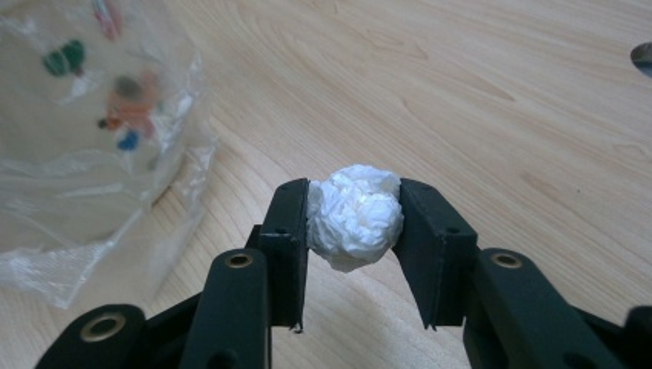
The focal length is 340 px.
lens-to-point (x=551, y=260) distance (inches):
6.7
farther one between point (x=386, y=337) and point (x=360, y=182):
point (x=386, y=337)
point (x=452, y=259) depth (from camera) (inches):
2.8
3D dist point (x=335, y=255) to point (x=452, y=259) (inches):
1.2
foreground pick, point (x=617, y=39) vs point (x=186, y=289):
point (x=186, y=289)
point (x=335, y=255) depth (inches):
3.6
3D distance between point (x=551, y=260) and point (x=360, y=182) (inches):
5.3
